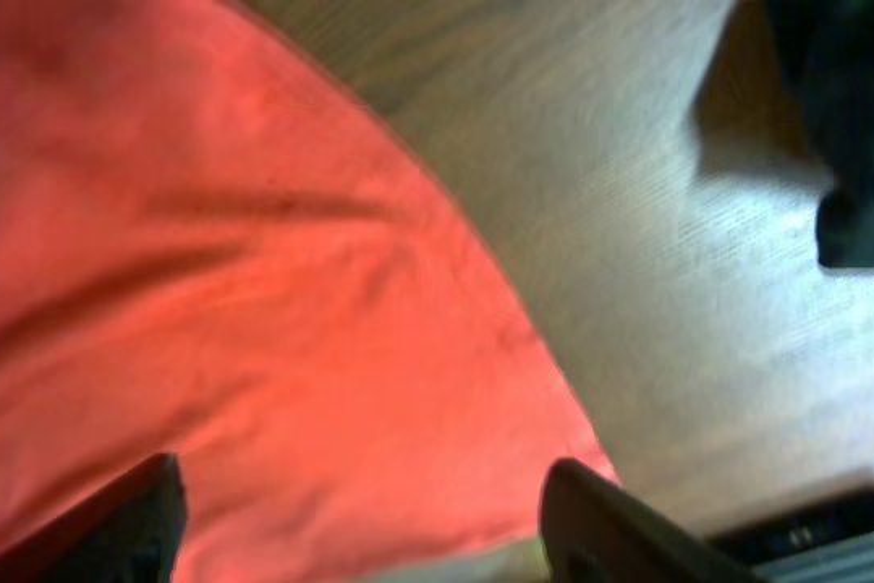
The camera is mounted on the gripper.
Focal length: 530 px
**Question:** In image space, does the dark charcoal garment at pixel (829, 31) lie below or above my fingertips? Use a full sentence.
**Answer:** The dark charcoal garment at pixel (829, 31) appears above the fingertips in the image.

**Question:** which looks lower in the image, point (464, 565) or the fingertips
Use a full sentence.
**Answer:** In the image, point (464, 565) appears lower than the fingertips.

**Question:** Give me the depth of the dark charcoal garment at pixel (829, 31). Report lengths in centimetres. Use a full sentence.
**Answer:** Seen from the camera, the dark charcoal garment lies at a depth of 14.5 centimetres.

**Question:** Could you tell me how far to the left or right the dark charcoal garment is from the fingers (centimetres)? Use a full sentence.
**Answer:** Compared with the fingertips, the dark charcoal garment sits off to the side by 12.9 centimetres to the right.

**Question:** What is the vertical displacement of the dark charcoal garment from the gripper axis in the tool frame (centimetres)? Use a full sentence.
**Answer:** On the wrist cam picture, the dark charcoal garment is away from where the fingers aim, vertically, by 7.6 centimetres up.

